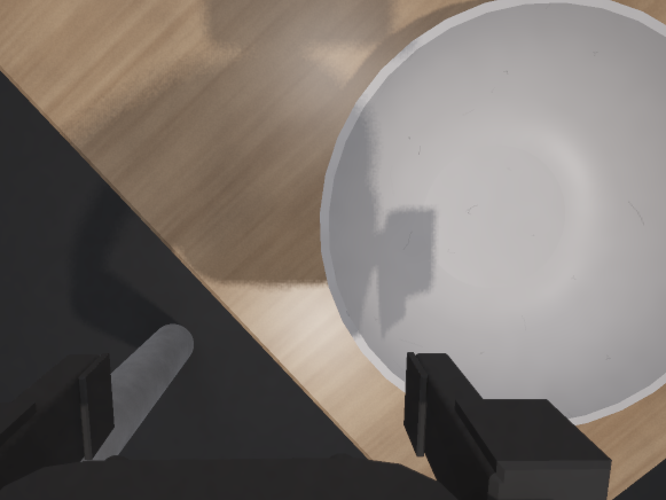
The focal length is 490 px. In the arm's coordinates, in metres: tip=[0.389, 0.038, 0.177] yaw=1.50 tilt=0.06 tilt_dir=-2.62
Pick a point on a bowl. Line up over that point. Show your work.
Bowl: pixel (533, 203)
Where the gripper would land: (278, 317)
Offset right in the image ≈ 0.107 m
Offset up in the image ≈ 0.050 m
Image right, in the arm's axes = (cos(yaw), sin(yaw)) = (cos(1.50), sin(1.50)) = (0.071, 0.997)
Image up, in the arm's axes = (-sin(yaw), cos(yaw)) = (-0.997, 0.071)
Move = offset right * image right + offset up * image up = 0.107 * (0.071, 0.997) + 0.050 * (-0.997, 0.071) = (-0.042, 0.110) m
Goal = tip + move = (0.389, 0.038) + (-0.042, 0.110) = (0.347, 0.148) m
Length of the move = sqrt((-0.042)^2 + 0.110^2) = 0.118 m
Lined up already (within 0.02 m)? 0.118 >= 0.02, so no
